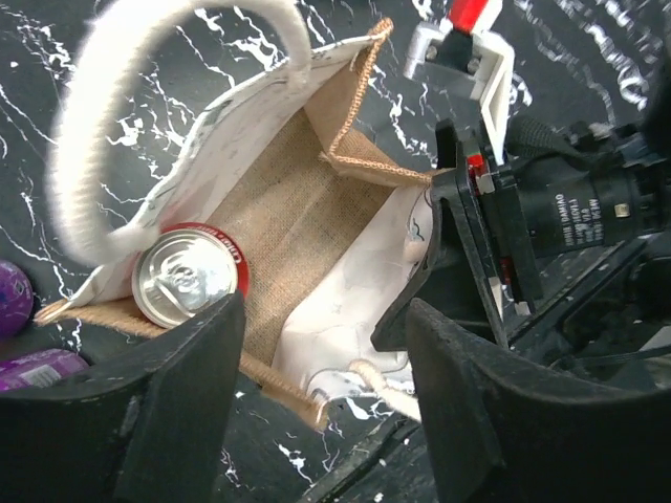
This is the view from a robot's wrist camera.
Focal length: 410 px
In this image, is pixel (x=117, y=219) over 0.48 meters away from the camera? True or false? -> False.
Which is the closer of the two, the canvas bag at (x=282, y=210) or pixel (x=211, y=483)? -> That's pixel (x=211, y=483).
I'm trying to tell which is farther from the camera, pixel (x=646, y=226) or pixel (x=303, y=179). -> Looks like pixel (x=303, y=179).
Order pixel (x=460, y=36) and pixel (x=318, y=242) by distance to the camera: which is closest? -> The closer one is pixel (x=460, y=36).
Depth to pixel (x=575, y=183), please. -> 0.191 meters.
